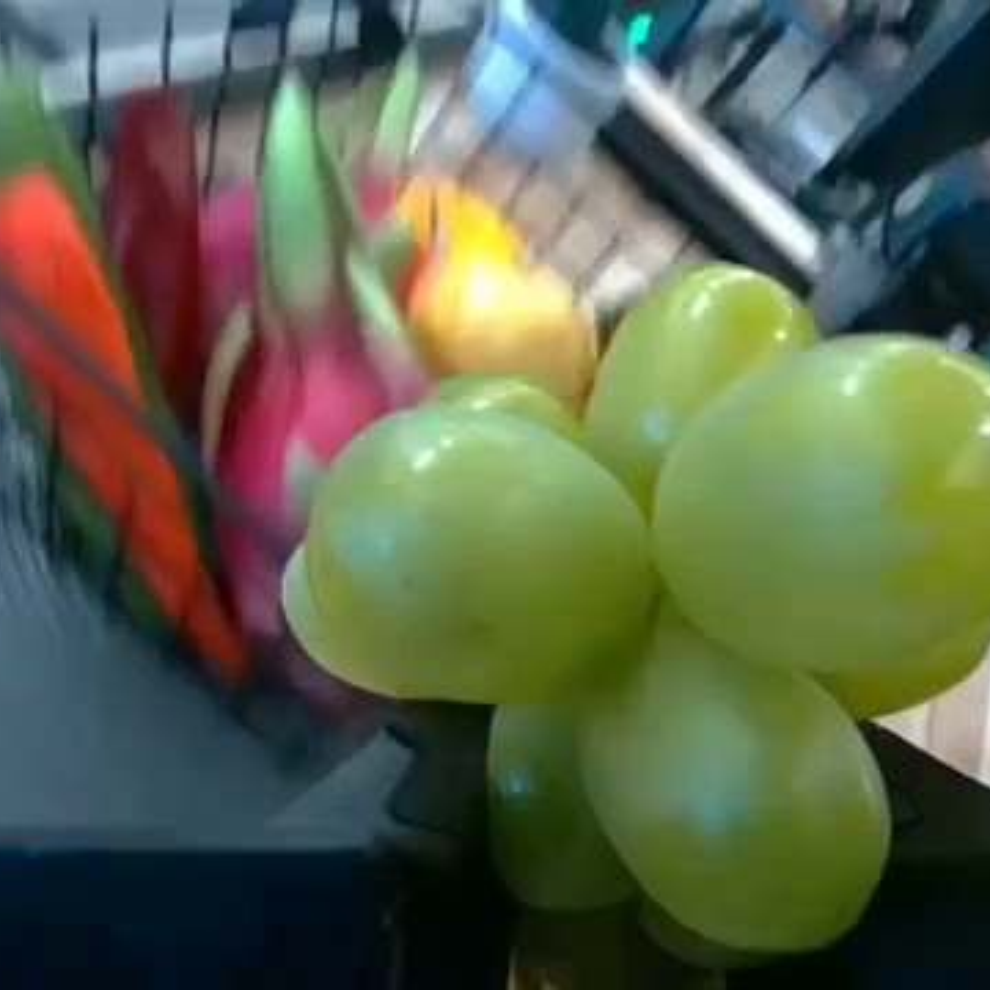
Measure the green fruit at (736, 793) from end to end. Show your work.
Physical size ~ 2.4 cm
Endpoints: (607, 691), (867, 898)
Size in pixels = sqrt((867 - 607)**2 + (898 - 691)**2) = 332 px
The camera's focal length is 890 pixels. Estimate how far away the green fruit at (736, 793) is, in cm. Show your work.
Distance from the camera = focal length * physical size / size in pixels = 890 * 2.4 / 332 = 6.4 cm
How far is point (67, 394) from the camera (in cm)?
22.1
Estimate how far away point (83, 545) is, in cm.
28.4
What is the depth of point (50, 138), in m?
0.223
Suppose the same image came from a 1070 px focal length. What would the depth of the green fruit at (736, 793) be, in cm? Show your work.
Distance from the camera = focal length * physical size / size in pixels = 1070 * 2.4 / 332 = 7.7 cm
